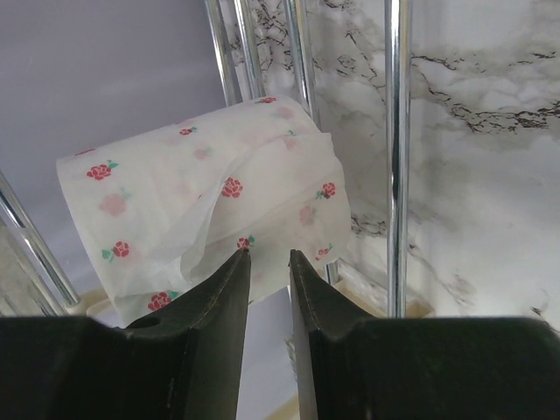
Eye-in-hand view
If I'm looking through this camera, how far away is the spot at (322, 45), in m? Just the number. 0.194
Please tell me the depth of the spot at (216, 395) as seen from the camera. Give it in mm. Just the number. 84
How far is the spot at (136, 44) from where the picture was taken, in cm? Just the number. 27.2
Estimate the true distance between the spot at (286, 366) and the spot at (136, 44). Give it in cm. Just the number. 43.7
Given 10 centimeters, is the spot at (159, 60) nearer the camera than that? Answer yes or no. no
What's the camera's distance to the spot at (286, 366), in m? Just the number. 0.493
